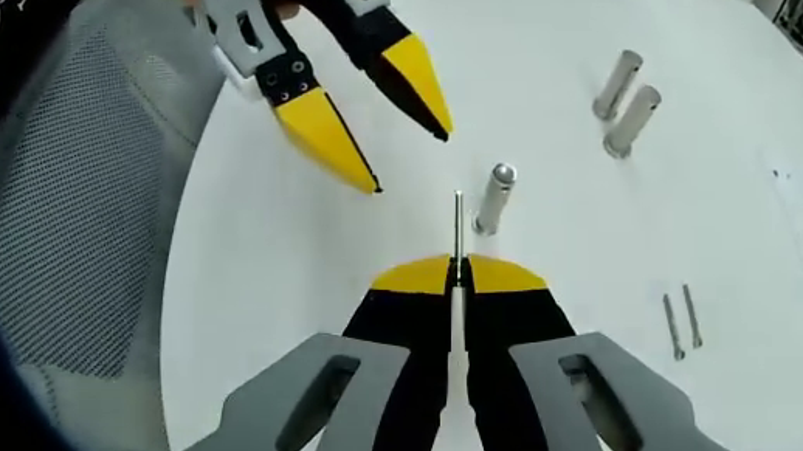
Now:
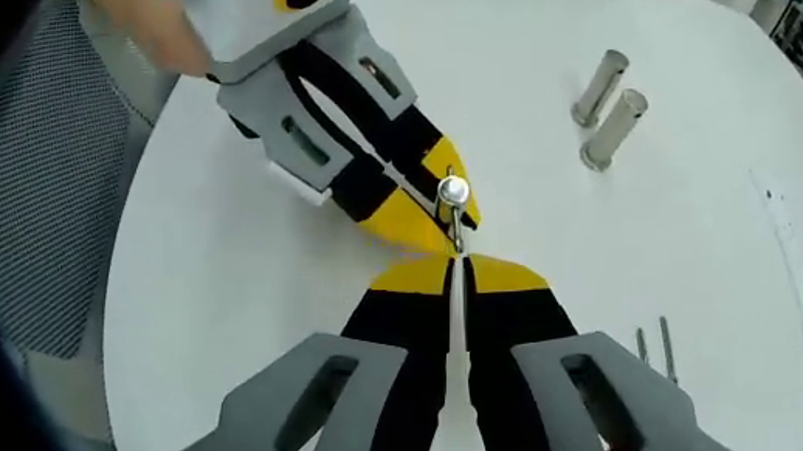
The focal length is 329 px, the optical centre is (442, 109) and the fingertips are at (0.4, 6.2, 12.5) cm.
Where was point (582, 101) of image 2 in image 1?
[601, 97]
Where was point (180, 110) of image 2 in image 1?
[221, 125]
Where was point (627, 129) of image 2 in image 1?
[644, 120]
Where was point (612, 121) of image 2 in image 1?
[631, 113]
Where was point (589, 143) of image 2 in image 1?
[611, 134]
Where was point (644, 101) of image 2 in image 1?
[658, 96]
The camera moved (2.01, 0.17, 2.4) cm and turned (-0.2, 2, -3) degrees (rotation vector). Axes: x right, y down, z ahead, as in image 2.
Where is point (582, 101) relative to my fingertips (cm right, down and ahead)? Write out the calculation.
Same point in image 1: (601, 97)
Lens distortion: small
Without the rotation = (601, 97) rotated by (0.2, -2, 3) degrees = (588, 104)
Disparity in x = 588 - 582 = 6 px, too small to triangulate
Estimated depth ~ 24.3 cm
Right of the camera ~ 11.0 cm
Down from the camera ~ -0.6 cm
From the fingertips = (right, down, depth) - fingertips = (11.0, -0.6, 24.3) - (0.4, 6.2, 12.5) = (10.6, -6.8, 11.8) cm
Would closing now pinch that exact spot? no
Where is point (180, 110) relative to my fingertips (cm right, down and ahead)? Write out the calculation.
Same point in image 1: (221, 125)
Lens distortion: too large to triangulate
Estimated depth ~ 21.0 cm
Right of the camera ~ -21.9 cm
Down from the camera ~ 0.1 cm
From the fingertips = (right, down, depth) - fingertips = (-21.9, 0.1, 21.0) - (0.4, 6.2, 12.5) = (-22.3, -6.1, 8.5) cm
Would closing now pinch that exact spot? no
